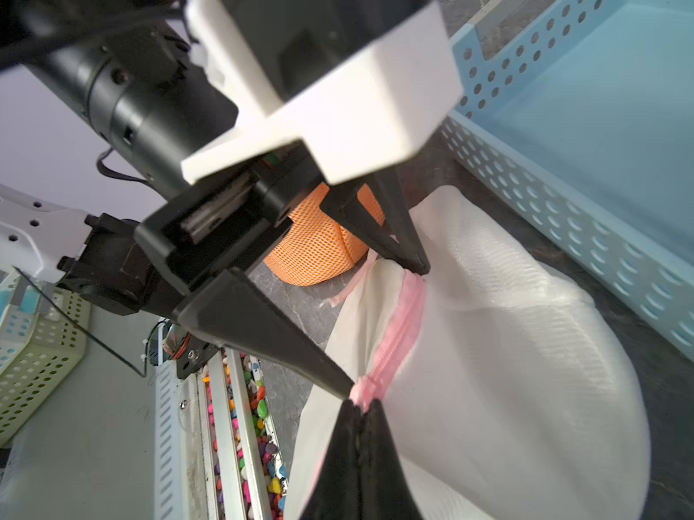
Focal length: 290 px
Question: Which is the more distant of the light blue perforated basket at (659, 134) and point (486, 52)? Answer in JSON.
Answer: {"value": "point (486, 52)"}

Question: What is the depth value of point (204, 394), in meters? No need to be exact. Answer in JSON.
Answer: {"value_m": 0.34}

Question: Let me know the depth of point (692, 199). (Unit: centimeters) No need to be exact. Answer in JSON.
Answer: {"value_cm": 17}

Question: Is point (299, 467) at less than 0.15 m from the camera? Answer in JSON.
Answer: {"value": false}

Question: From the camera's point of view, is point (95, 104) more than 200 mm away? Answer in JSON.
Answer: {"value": false}

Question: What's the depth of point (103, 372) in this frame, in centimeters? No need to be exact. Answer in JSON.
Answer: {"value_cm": 49}

